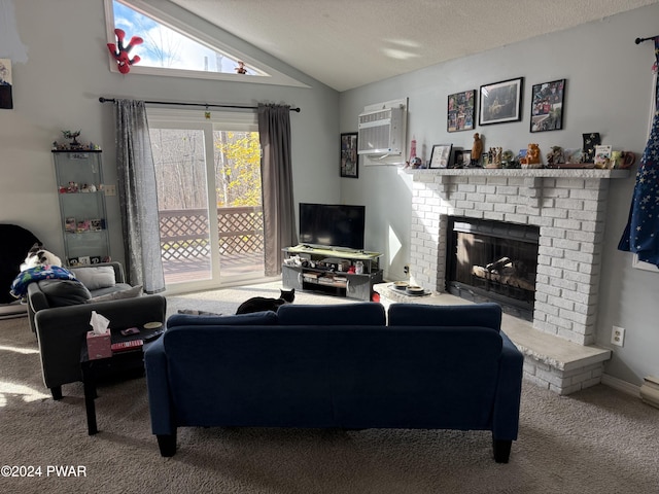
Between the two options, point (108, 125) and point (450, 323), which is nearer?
point (450, 323)

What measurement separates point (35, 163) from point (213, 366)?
143 inches

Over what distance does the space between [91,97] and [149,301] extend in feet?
9.39

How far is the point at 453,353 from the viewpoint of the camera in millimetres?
2201

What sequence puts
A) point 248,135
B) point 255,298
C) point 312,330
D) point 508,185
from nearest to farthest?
1. point 312,330
2. point 255,298
3. point 508,185
4. point 248,135

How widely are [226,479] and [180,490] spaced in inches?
8.3

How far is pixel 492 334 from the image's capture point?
218 cm

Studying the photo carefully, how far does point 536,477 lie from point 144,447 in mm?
2063

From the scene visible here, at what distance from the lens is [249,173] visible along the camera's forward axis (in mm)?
5668

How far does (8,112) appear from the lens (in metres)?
4.34

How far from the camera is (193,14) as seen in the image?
4.98 meters

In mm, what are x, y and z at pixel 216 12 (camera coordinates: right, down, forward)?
(-1217, -2527, 4711)

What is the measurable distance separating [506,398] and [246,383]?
1.33 meters

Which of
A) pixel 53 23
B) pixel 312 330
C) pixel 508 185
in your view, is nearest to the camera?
pixel 312 330

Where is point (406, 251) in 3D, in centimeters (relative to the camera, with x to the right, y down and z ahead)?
(90, 5, 514)

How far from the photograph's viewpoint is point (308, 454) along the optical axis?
232 cm

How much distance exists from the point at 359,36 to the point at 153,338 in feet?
11.0

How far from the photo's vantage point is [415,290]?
4.31 metres

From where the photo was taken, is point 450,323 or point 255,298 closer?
point 450,323

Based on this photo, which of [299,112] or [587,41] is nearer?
[587,41]

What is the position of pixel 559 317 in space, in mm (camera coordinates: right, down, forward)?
(1708, 523, 3240)

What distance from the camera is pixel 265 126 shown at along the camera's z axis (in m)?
5.51

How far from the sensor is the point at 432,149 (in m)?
4.49
